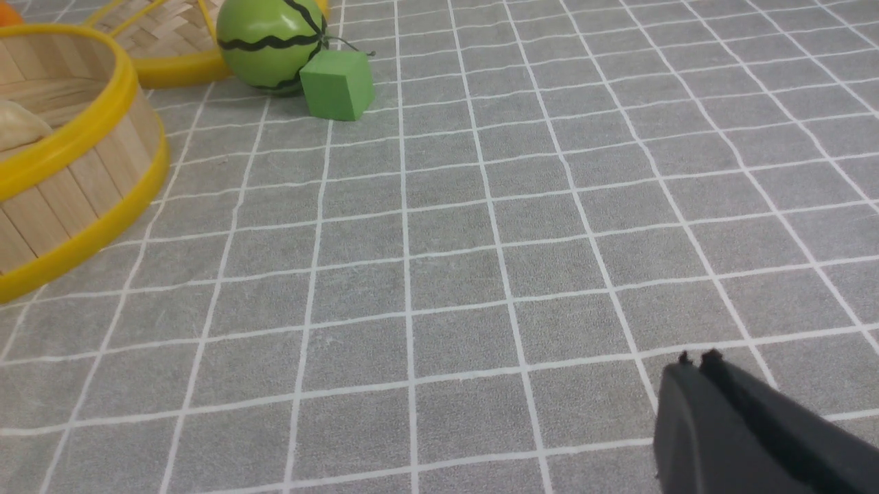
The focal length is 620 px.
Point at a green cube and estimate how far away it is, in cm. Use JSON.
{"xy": [337, 74], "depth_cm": 40.5}
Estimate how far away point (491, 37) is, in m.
0.495
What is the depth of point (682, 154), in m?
0.352
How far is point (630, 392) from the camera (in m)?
0.245
